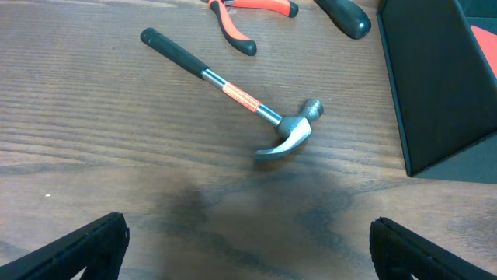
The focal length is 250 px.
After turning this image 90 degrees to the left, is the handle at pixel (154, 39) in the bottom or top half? Bottom
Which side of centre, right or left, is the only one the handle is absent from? Right
